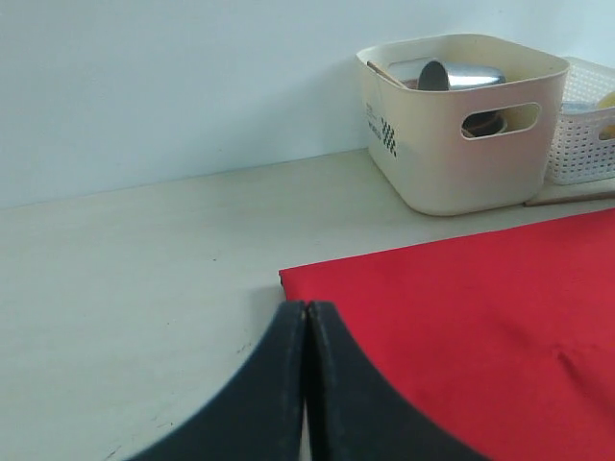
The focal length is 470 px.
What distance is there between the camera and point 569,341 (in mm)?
344

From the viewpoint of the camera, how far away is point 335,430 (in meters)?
0.065

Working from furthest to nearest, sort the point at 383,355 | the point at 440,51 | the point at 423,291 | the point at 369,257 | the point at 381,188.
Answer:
the point at 440,51 → the point at 381,188 → the point at 369,257 → the point at 423,291 → the point at 383,355

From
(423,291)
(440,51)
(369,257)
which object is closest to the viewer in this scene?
(423,291)

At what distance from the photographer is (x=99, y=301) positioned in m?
0.456

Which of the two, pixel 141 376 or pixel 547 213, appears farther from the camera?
pixel 547 213

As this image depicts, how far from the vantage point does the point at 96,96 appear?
604 mm

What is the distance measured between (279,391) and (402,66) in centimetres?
64.1

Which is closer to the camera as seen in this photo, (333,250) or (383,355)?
(383,355)

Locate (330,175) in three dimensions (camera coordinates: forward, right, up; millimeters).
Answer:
(640, 33, 46)

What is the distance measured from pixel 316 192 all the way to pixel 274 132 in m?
0.128

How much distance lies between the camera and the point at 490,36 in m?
0.615

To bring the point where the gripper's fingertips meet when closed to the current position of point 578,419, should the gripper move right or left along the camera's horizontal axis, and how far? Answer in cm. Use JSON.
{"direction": "right", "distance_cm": 16.4}

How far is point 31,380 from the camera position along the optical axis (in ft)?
1.238

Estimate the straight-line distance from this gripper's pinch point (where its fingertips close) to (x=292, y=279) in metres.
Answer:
0.320

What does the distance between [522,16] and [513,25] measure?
1.5 centimetres

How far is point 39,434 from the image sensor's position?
0.333 metres

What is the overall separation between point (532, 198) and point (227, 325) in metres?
0.361

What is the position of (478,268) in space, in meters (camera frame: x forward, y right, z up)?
(0.423, 0.153, -0.053)

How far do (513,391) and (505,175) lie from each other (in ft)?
0.822

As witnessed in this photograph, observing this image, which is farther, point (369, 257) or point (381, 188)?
point (381, 188)

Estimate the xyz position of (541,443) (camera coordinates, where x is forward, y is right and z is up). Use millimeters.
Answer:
(280, 138, -137)

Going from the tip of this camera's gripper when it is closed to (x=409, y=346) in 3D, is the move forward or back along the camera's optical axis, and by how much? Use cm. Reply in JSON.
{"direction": "forward", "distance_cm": 23.3}

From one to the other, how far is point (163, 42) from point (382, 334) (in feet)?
1.448

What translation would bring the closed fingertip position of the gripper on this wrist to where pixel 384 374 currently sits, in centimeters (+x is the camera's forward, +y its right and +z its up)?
(21.3, 5.4, -8.4)

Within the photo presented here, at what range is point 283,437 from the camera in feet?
0.206

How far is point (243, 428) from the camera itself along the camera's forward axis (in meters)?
0.065
